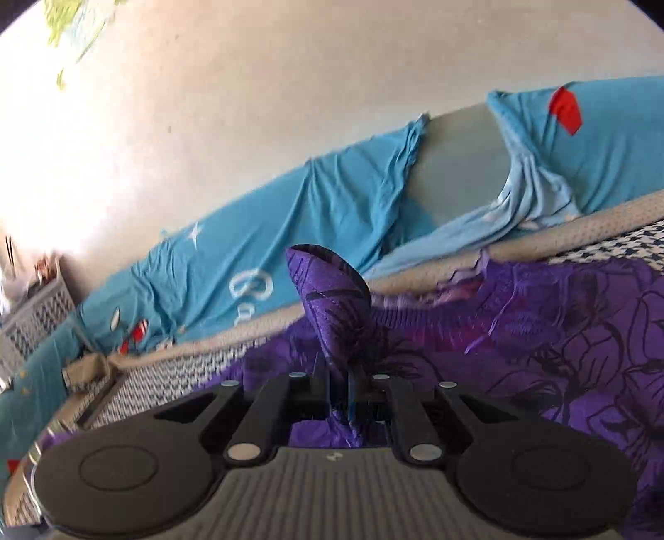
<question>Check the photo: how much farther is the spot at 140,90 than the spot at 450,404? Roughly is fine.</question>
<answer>approximately 32 centimetres</answer>
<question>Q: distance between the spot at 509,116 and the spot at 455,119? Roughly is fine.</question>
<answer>approximately 7 centimetres</answer>
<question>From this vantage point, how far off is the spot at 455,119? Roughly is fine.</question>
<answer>approximately 30 centimetres</answer>
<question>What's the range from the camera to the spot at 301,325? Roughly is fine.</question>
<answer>approximately 32 centimetres</answer>
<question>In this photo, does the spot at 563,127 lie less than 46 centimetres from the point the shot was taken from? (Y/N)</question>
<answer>Y</answer>
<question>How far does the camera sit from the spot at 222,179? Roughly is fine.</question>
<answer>approximately 47 centimetres</answer>
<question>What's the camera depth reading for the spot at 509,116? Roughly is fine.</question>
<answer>approximately 27 centimetres</answer>
